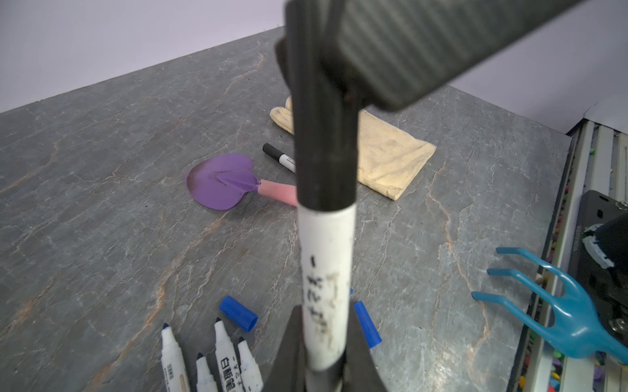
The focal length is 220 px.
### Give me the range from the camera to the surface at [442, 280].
23.1 cm.

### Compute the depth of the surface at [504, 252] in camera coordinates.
24.6 cm.

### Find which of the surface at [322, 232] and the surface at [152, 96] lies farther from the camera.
The surface at [152, 96].

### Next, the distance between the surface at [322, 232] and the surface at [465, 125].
45.1 cm.

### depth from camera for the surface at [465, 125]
39.4 cm.

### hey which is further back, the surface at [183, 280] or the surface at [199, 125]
The surface at [199, 125].

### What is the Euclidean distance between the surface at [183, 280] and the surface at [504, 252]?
34.2 cm.

